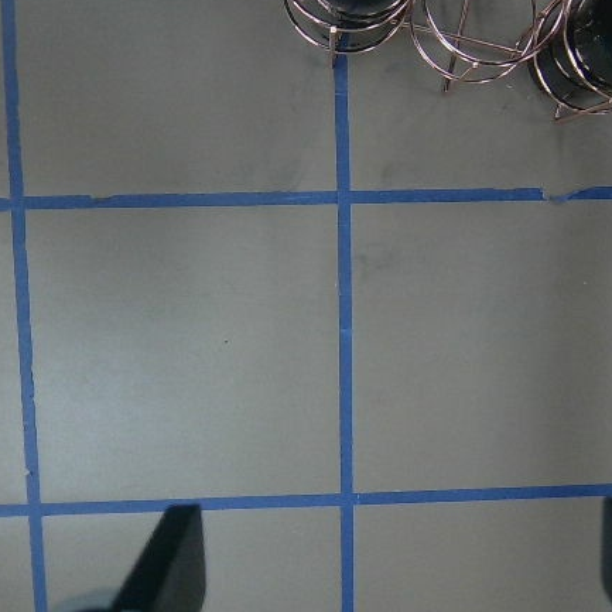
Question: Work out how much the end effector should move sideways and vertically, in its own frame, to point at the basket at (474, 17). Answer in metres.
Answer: Go 0.080m to the right and 0.217m up.

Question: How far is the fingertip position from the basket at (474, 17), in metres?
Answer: 0.416m in a straight line.

